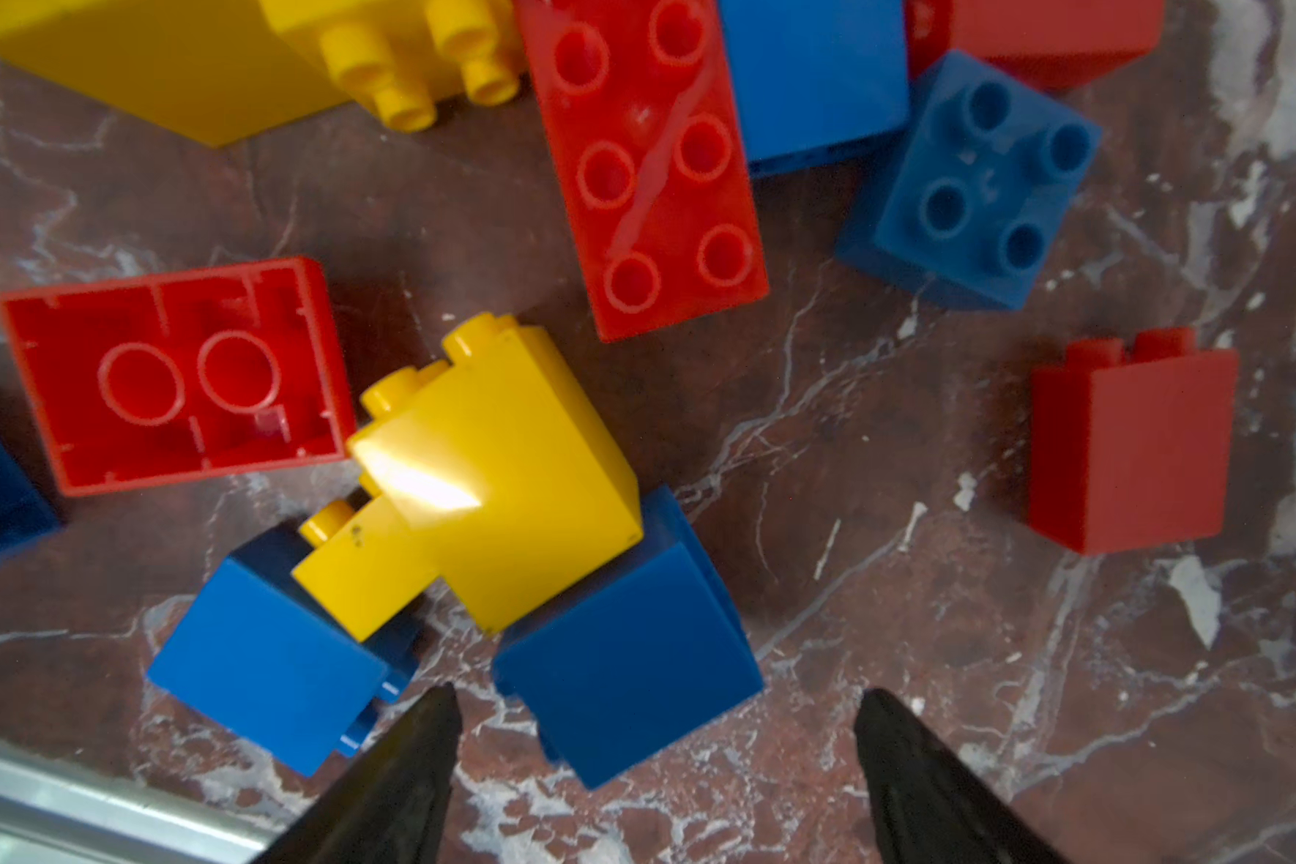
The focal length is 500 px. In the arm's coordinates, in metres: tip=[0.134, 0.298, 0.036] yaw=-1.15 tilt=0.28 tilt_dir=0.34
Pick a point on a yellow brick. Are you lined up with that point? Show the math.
Yellow brick: pixel (499, 456)
Where the gripper would land: (647, 709)
Error right in the image: about -0.024 m
Error up in the image: about 0.048 m
Image right, in the arm's axes = (cos(yaw), sin(yaw)) = (cos(-1.15), sin(-1.15)) = (0.408, -0.913)
Image up, in the arm's axes = (-sin(yaw), cos(yaw)) = (0.913, 0.408)
Move = error right * image right + error up * image up = -0.024 * (0.408, -0.913) + 0.048 * (0.913, 0.408) = (0.034, 0.041) m
New position = tip + move = (0.134, 0.298) + (0.034, 0.041) = (0.168, 0.339) m
Distance to move = sqrt(0.034^2 + 0.041^2) = 0.053 m
Lined up (within 0.02 m)? 0.053 >= 0.02, so no
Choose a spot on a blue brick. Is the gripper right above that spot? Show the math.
Blue brick: pixel (627, 639)
Where the gripper would land: (647, 709)
Error right in the image: about -0.004 m
Error up in the image: about 0.016 m
Image right, in the arm's axes = (cos(yaw), sin(yaw)) = (cos(-1.15), sin(-1.15)) = (0.408, -0.913)
Image up, in the arm's axes = (-sin(yaw), cos(yaw)) = (0.913, 0.408)
Move = error right * image right + error up * image up = -0.004 * (0.408, -0.913) + 0.016 * (0.913, 0.408) = (0.013, 0.010) m
New position = tip + move = (0.134, 0.298) + (0.013, 0.010) = (0.147, 0.308) m
Distance to move = sqrt(0.013^2 + 0.010^2) = 0.016 m
Lined up (within 0.02 m)? 0.016 < 0.02, so yes
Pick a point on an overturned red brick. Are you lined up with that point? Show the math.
Overturned red brick: pixel (172, 374)
Where the gripper would land: (647, 709)
Error right in the image: about -0.083 m
Error up in the image: about 0.060 m
Image right, in the arm's axes = (cos(yaw), sin(yaw)) = (cos(-1.15), sin(-1.15)) = (0.408, -0.913)
Image up, in the arm's axes = (-sin(yaw), cos(yaw)) = (0.913, 0.408)
Move = error right * image right + error up * image up = -0.083 * (0.408, -0.913) + 0.060 * (0.913, 0.408) = (0.021, 0.100) m
New position = tip + move = (0.134, 0.298) + (0.021, 0.100) = (0.155, 0.398) m
Distance to move = sqrt(0.021^2 + 0.100^2) = 0.102 m
Lined up (within 0.02 m)? 0.102 >= 0.02, so no
